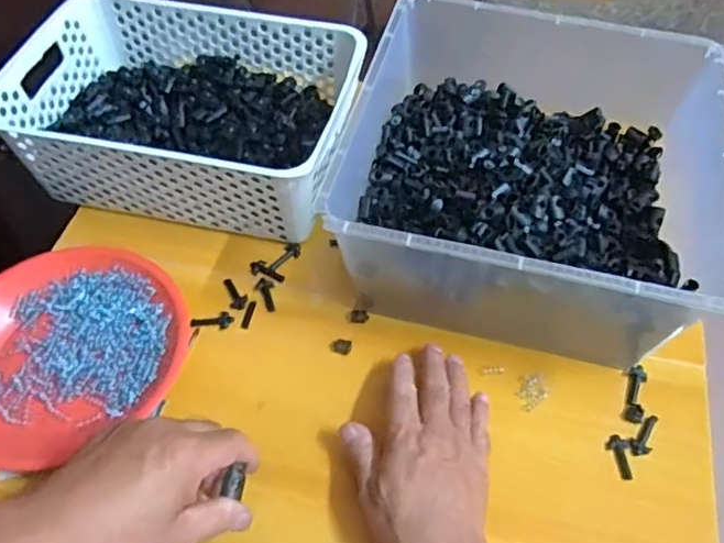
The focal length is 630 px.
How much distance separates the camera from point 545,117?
62.6 cm

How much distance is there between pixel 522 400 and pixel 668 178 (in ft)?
0.843

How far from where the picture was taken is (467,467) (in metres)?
0.429

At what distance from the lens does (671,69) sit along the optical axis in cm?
57.6

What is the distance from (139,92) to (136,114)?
2.6 cm

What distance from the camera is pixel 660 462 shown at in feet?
1.550

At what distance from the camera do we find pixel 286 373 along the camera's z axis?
52.8cm

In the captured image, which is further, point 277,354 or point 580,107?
point 580,107

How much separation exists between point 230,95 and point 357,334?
0.284 metres

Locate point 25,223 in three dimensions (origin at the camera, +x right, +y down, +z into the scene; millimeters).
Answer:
(-346, -49, 665)

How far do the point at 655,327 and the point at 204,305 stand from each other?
0.392 meters

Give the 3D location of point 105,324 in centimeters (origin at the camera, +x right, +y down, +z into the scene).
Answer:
(-21.6, 4.5, 53.9)

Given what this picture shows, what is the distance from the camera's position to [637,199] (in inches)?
22.74

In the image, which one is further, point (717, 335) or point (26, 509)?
point (717, 335)

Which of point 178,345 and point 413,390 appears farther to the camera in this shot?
point 178,345

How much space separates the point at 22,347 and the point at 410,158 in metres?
0.366

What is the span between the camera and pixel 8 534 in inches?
13.09

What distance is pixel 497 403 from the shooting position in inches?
20.15

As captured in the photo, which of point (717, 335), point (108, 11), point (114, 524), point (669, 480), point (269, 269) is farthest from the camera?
point (717, 335)

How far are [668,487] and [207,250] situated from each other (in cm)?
43.6

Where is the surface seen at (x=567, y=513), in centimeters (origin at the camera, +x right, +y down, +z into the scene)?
(15.7, 18.5, 47.6)

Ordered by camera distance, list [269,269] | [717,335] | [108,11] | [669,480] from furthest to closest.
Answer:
[717,335]
[108,11]
[269,269]
[669,480]

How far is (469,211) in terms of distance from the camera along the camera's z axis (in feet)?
1.672
